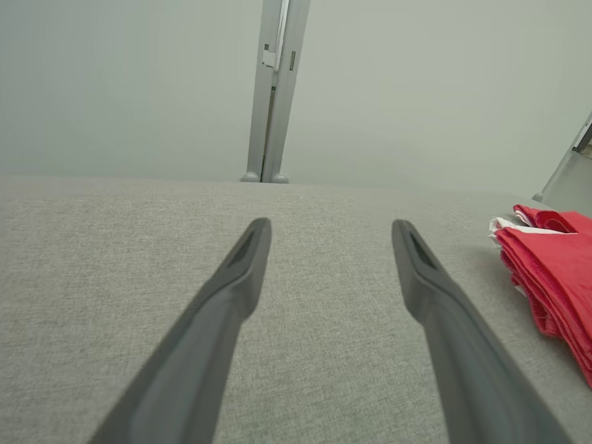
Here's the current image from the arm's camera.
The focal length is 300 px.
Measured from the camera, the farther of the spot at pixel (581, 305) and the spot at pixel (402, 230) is the spot at pixel (581, 305).
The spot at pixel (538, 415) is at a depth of 0.049 m.
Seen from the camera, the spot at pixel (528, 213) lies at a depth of 0.398 m.
